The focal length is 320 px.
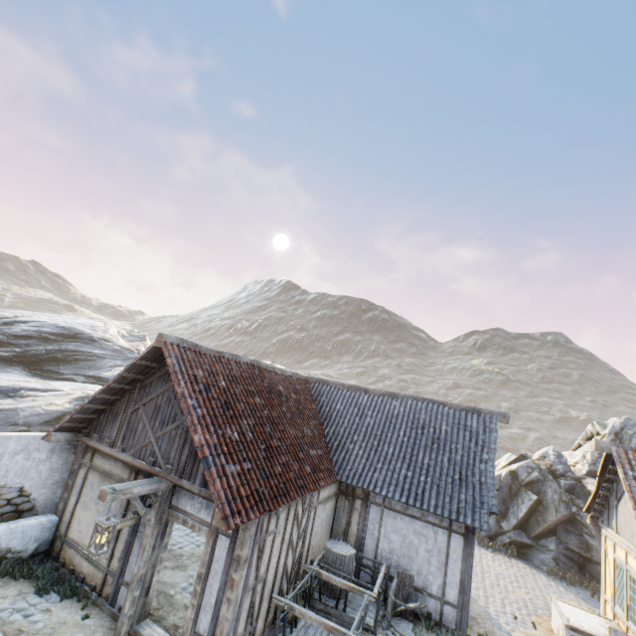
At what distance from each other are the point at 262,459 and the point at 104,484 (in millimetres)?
4175

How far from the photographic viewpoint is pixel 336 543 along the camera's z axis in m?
9.69

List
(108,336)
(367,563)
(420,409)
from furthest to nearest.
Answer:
1. (108,336)
2. (420,409)
3. (367,563)

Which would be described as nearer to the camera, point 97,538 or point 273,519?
point 97,538

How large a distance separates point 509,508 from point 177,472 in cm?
1732

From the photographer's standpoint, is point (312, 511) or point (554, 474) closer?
point (312, 511)

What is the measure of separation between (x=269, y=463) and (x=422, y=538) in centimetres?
560

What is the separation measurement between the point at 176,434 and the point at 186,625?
3.50m

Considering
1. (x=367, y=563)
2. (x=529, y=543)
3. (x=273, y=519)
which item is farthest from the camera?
(x=529, y=543)

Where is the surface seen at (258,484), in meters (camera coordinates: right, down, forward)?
(-1.26, 3.56, 6.80)

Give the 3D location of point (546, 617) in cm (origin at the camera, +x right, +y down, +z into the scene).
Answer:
(744, 977, 1037)

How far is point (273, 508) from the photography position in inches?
264

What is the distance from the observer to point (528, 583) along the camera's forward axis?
12.5 meters

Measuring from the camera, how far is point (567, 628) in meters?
8.77

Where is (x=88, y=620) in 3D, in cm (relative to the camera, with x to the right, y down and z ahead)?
(-476, 629, 661)

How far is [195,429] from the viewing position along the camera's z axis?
6273mm

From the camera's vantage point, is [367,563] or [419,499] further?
[367,563]

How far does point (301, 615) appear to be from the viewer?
260 inches

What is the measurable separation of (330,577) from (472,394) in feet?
237

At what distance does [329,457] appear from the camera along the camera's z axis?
34.9ft

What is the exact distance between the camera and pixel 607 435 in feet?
52.7

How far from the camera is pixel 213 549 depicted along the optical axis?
20.8 ft

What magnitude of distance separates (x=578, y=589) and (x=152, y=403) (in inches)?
704
